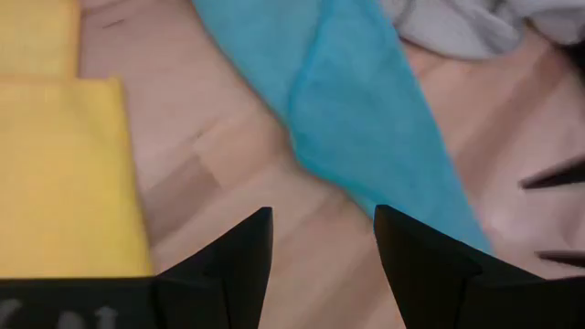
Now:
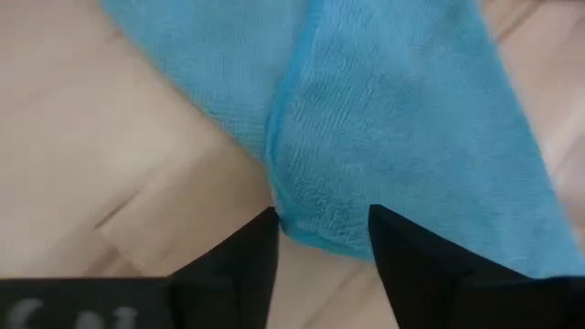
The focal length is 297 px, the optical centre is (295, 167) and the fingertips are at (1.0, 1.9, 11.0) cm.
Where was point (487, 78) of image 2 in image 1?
[412, 93]
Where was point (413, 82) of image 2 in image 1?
[372, 89]
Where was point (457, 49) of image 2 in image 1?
[395, 74]
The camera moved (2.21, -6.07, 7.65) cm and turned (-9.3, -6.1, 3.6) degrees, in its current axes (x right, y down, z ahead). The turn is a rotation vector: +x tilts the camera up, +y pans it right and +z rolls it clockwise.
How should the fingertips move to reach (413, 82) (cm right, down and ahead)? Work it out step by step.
Same point in image 1: (372, 89)
Lens distortion: small
With the camera's turn undone = (372, 89) rotated by (9.3, 6.1, -3.6) degrees = (406, 24)
Parallax in y = 24 - 82 = -58 px
Pixels from centre = 24 - 167 = -143 px
Depth = (focal length · move down - pixels from centre · move ahead) / parallax = (297 · (-6.07) - (-143) · 7.65) / (-58) = (-1802.79 - (-1093.95)) / (-58) = -708.84 / (-58) = 12.2 cm
Right of the camera = (x - centre x) · depth / focal length = (413 - 295) · 12.2 / 297 = 4.8 cm
Down from the camera = (y - centre y) · depth / focal length = (82 - 167) · 12.2 / 297 = -3.5 cm
From the fingertips = (right, down, depth) - fingertips = (4.8, -3.5, 12.2) - (1.0, 1.9, 11.0) = (3.8, -5.4, 1.2) cm
Is that point where the fingertips would close? no
